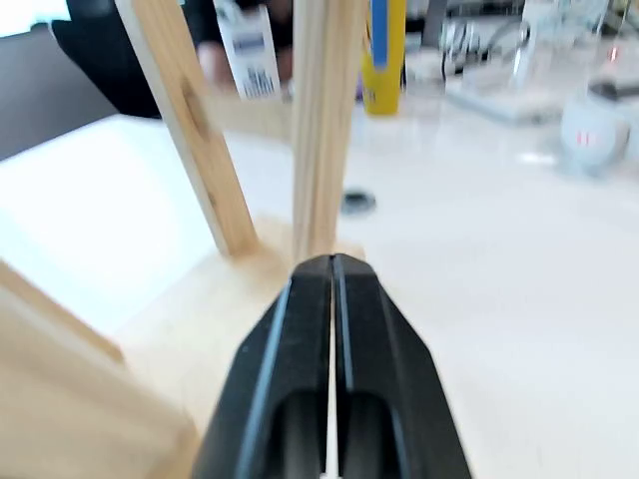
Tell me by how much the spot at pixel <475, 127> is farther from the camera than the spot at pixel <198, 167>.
10.8 inches.
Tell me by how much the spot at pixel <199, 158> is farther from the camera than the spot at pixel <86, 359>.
4.2 inches.
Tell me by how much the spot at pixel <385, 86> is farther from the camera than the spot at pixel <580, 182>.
8.6 inches.
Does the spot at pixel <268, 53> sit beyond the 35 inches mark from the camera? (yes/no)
No.
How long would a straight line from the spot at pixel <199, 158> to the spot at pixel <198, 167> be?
0.3 inches.
